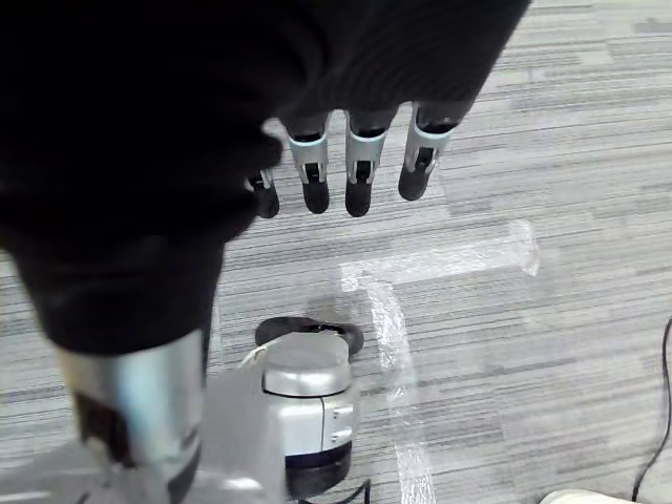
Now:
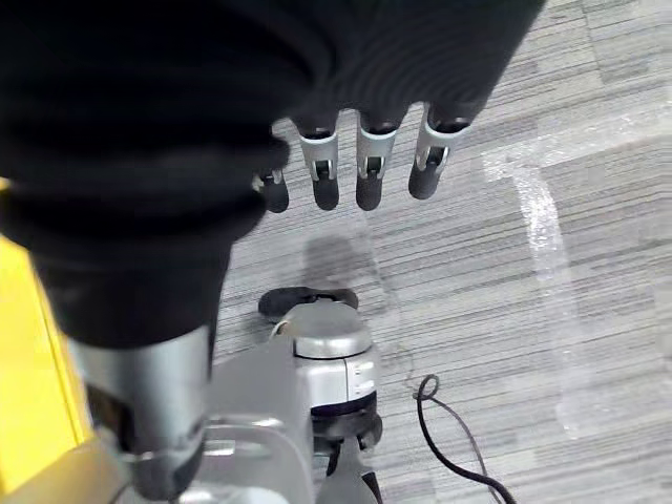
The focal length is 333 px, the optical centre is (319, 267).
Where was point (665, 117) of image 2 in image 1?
[506, 251]
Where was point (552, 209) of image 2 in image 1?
[402, 325]
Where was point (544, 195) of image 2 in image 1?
[395, 311]
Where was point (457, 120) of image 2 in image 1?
on the gripper
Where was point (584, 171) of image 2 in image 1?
[432, 292]
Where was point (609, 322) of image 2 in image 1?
[458, 454]
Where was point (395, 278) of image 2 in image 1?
hidden
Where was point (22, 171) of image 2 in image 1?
on the gripper
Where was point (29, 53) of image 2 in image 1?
on the gripper
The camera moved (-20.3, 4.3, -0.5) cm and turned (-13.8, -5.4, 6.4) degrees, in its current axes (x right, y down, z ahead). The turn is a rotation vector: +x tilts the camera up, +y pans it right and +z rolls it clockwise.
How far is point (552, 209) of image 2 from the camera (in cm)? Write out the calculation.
Same point in image 1: (402, 325)
Lens distortion: small
Corrected for the turn = (402, 325) rotated by (13.8, 5.4, -6.4) degrees = (437, 233)
Disparity in x = 437 - 552 = -115 px
Pixels from centre = 437 - 319 = 118 px
Depth = (focal length · move right - pixels from centre · move ahead) / disparity = (333 · (-20.3) - 118 · (-0.5)) / (-115) = (-6759.9 - (-59)) / (-115) = -6700.9 / (-115) = 58.3 cm
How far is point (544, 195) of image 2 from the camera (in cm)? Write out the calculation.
Same point in image 1: (395, 311)
Lens distortion: small
Corrected for the turn = (395, 311) rotated by (13.8, 5.4, -6.4) degrees = (429, 220)
Disparity in x = 429 - 544 = -115 px
Pixels from centre = 429 - 319 = 110 px
Depth = (focal length · move right - pixels from centre · move ahead) / disparity = (333 · (-20.3) - 110 · (-0.5)) / (-115) = (-6759.9 - (-55)) / (-115) = -6704.9 / (-115) = 58.3 cm
